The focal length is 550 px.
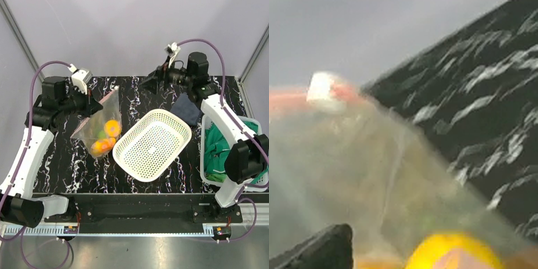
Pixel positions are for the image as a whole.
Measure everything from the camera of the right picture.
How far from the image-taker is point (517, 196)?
1.824 ft

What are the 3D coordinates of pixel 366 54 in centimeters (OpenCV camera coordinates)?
(-5.1, -11.6, 82.7)

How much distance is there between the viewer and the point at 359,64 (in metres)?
0.828

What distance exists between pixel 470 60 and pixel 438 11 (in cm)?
12.8

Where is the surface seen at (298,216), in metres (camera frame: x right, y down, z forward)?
(-0.061, 0.050, 0.338)

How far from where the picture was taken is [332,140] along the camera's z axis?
27.1cm

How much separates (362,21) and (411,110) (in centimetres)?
16.4

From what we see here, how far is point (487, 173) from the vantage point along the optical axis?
59.3 cm

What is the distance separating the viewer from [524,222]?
1.751 ft

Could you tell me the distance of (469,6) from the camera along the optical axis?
0.792m

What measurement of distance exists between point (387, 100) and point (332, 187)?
449 mm

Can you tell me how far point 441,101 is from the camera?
0.696 m

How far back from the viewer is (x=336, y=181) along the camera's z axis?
0.299 meters

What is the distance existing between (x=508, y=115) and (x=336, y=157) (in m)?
0.381

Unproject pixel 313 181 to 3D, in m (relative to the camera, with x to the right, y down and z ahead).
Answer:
(-0.046, 0.025, 0.300)

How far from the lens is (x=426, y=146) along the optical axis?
66.2cm
